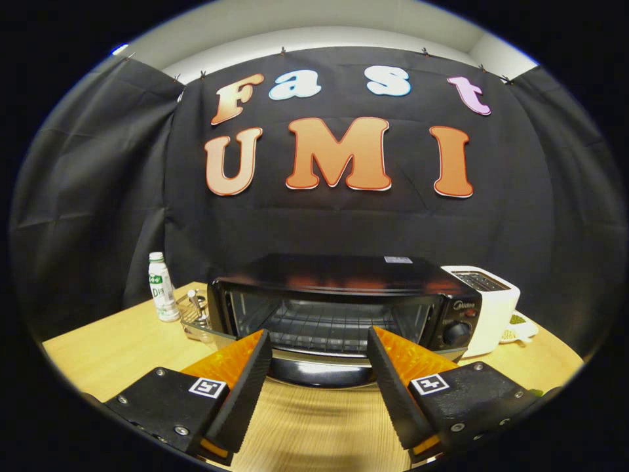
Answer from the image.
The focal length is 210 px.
Query: Check whether the distance from the camera to the white plastic bottle seen at (160, 286) is below 90 cm. Return a boolean.
Result: true
Query: what's the real distance the point at (363, 184) to the white pop-up toaster seen at (493, 304)
No need to be exact.
Result: 51 cm
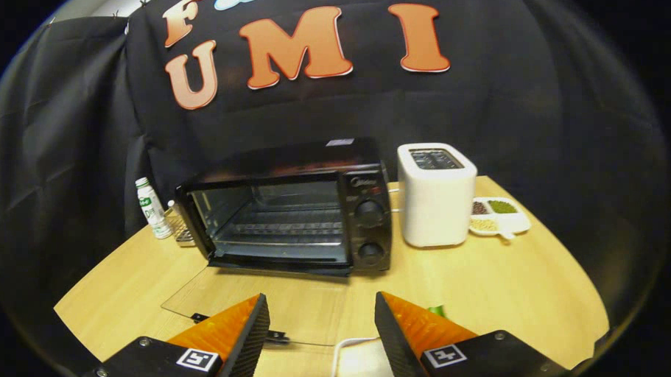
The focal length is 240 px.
Query: Check whether the distance from the camera to the small divided dish seen at (501, 216) is below 80 cm. Return a boolean.
Result: true
Query: what's the real distance the white toaster seen at (435, 196) to the toaster oven seen at (289, 207)
No need to be exact.
Result: 29 cm
